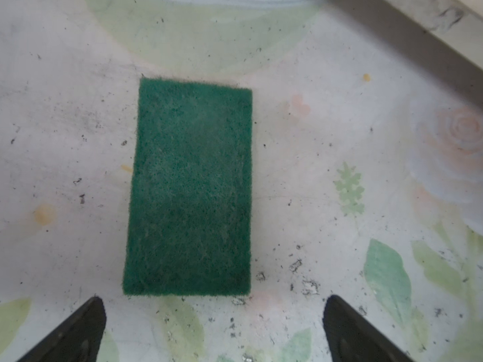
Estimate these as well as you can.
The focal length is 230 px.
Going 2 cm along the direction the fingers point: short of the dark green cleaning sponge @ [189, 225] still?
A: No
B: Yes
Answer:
B
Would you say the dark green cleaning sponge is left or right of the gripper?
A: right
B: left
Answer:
B
